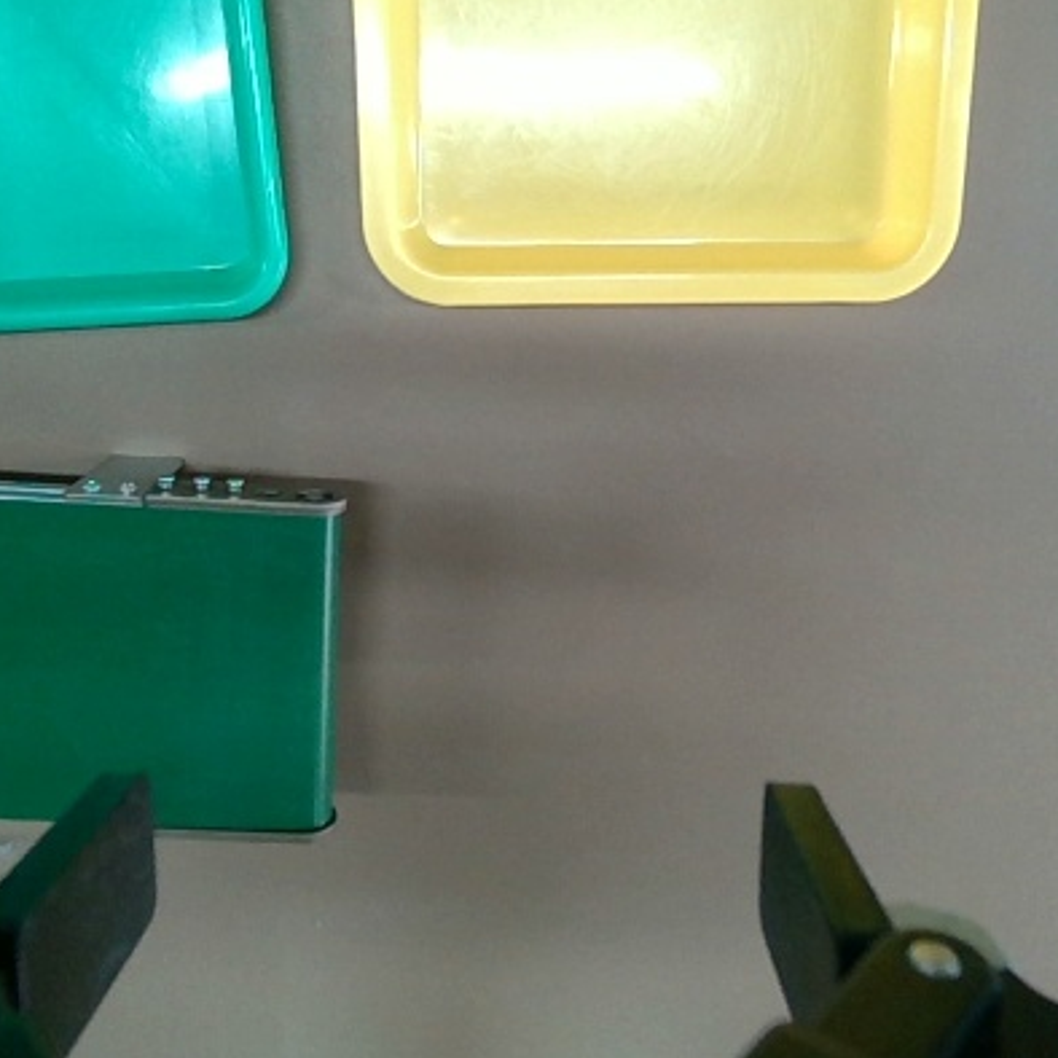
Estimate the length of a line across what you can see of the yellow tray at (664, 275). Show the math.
Physical size ≈ 26.8 cm
Edges: (355, 42), (976, 42)
Apparent size = 976 - 355 = 621 px
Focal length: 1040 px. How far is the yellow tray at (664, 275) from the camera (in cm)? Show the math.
Depth = focal length * physical size / apparent size = 1040 * 26.8 / 621 = 44.9 cm
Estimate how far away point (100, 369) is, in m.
0.486
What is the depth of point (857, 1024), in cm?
9.4
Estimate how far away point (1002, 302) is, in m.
0.497
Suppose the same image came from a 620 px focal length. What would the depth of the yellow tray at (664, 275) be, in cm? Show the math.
Depth = focal length * physical size / apparent size = 620 * 26.8 / 621 = 26.8 cm
